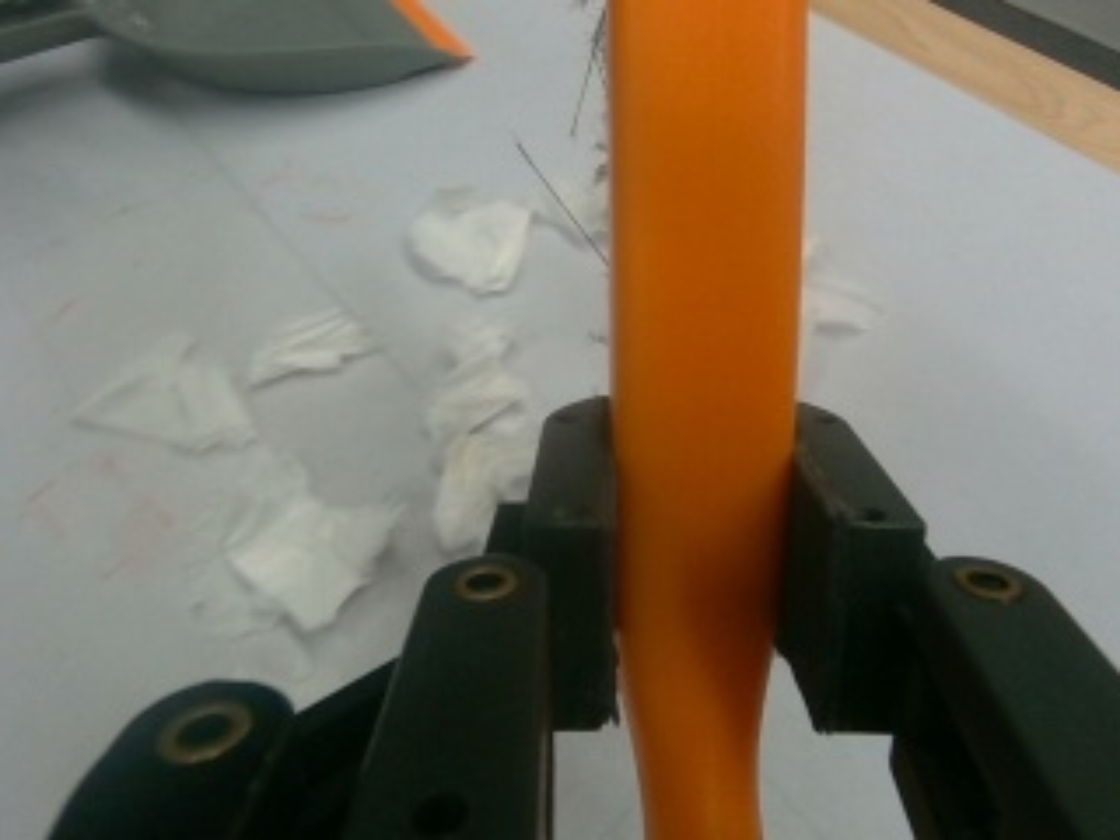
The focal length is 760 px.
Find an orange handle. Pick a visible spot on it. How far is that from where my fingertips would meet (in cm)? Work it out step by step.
Where the fingertips would meet: at (681, 477), depth ≈ 11.2 cm
Orange handle: at (708, 54), depth ≈ 8.0 cm
Ahead = object depth − fingertip depth = 8.0 − 11.2 = -3.2 cm
Right of the fingertips ≈ 0.0 cm
Down from the fingertips ≈ -4.7 cm
Straight-line distance = √(ahead² + right² + down²) = √((-3.2)² + 0.0² + (-4.7)²) = 5.7 cm
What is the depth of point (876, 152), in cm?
33.6
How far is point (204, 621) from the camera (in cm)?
21.3
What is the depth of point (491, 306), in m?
0.28
